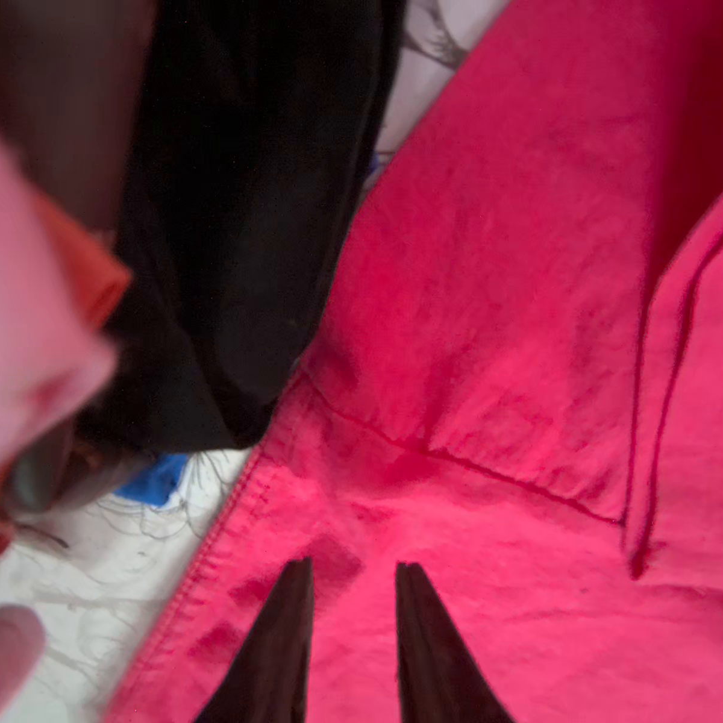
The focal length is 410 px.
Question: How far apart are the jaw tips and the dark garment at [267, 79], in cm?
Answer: About 10.3 cm.

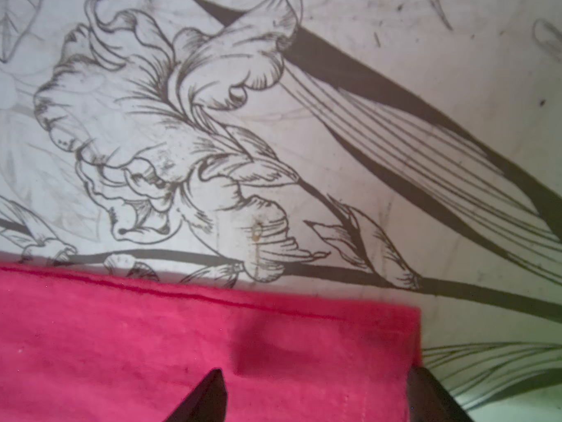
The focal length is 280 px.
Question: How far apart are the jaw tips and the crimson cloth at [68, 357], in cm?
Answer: About 10.2 cm.

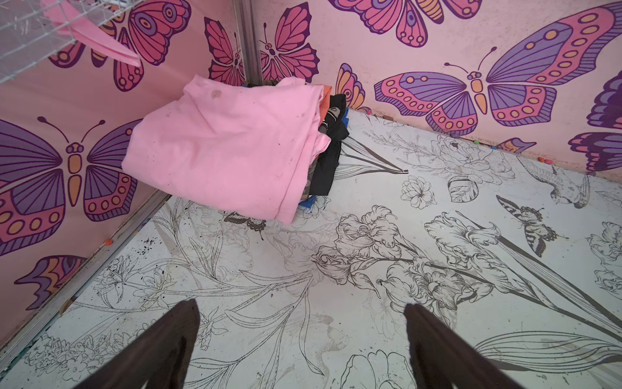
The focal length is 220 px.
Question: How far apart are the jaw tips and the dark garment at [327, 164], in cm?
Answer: About 26.6 cm.

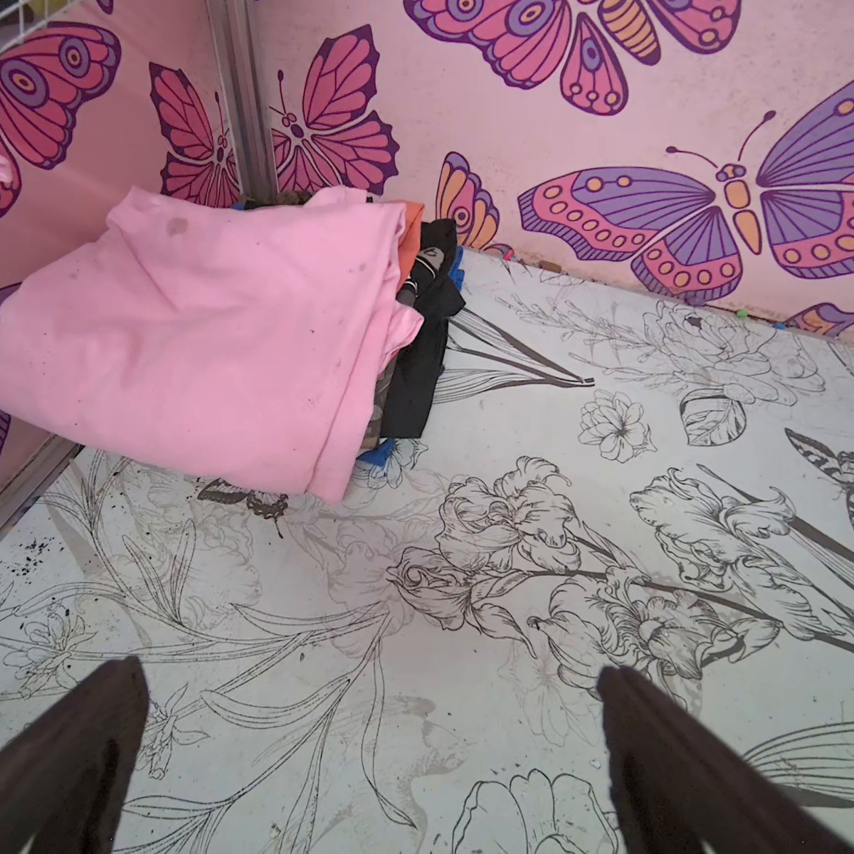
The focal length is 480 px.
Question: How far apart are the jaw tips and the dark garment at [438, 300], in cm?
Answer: About 32.4 cm.

